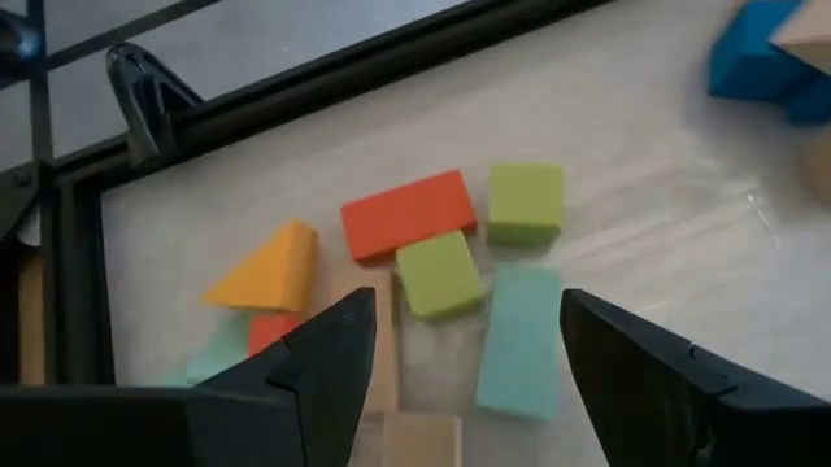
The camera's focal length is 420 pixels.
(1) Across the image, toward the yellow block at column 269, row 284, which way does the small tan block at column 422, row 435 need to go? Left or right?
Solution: Left.
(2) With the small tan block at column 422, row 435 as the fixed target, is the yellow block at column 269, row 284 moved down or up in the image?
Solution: Down.
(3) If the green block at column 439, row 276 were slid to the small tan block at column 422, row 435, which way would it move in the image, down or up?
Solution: Down.
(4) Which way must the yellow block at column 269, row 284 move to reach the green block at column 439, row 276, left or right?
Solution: Right.
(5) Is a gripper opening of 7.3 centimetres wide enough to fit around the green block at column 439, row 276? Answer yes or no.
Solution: Yes.
